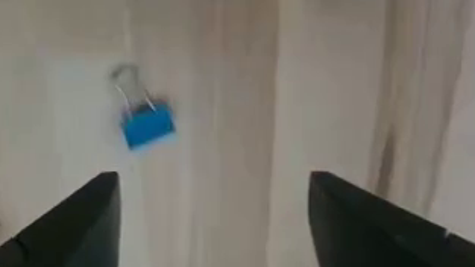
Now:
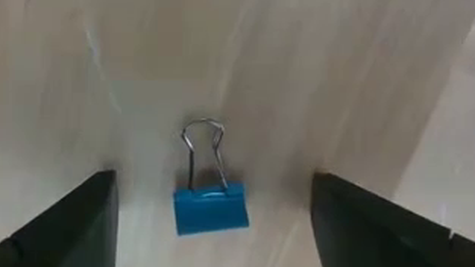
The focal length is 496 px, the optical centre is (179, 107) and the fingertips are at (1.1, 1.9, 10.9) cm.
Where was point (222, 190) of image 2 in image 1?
[150, 111]
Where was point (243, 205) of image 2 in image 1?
[165, 116]
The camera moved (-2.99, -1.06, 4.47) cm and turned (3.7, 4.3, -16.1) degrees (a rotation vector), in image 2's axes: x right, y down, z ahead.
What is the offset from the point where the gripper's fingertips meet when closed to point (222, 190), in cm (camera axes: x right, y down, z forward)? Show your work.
In image 1: (150, 111)
Lens distortion: small
Without the rotation = (150, 111) rotated by (-3.7, -4.3, 16.1) degrees = (108, 129)
Disparity in x = 108 - 222 = -114 px
Pixels from centre = 108 - 179 = -71 px
Depth = (focal length × move right - pixels from centre × move ahead) / disparity = (496 × (-2.99) - (-71) × 4.47) / (-114) = (-1483.04 - (-317.37)) / (-114) = -1165.67 / (-114) = 10.2 cm
Right of the camera = (x - centre x) × depth / focal length = (222 - 179) × 10.2 / 496 = 0.9 cm
Down from the camera = (y - centre y) × depth / focal length = (190 - 107) × 10.2 / 496 = 1.7 cm
Offset = (right, down, depth) - fingertips = (0.9, 1.7, 10.2) - (1.1, 1.9, 10.9) = (-0.2, -0.2, -0.7) cm
Between the fingers? yes
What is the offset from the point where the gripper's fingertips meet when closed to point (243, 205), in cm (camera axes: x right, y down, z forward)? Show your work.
In image 1: (165, 116)
Lens distortion: small
Without the rotation = (165, 116) rotated by (-3.7, -4.3, 16.1) degrees = (122, 138)
Disparity in x = 122 - 243 = -121 px
Pixels from centre = 122 - 179 = -57 px
Depth = (focal length × move right - pixels from centre × move ahead) / disparity = (496 × (-2.99) - (-57) × 4.47) / (-121) = (-1483.04 - (-254.79)) / (-121) = -1228.25 / (-121) = 10.2 cm
Right of the camera = (x - centre x) × depth / focal length = (243 - 179) × 10.2 / 496 = 1.3 cm
Down from the camera = (y - centre y) × depth / focal length = (205 - 107) × 10.2 / 496 = 2.0 cm
Offset = (right, down, depth) - fingertips = (1.3, 2.0, 10.2) - (1.1, 1.9, 10.9) = (0.2, 0.1, -0.7) cm
Between the fingers? yes
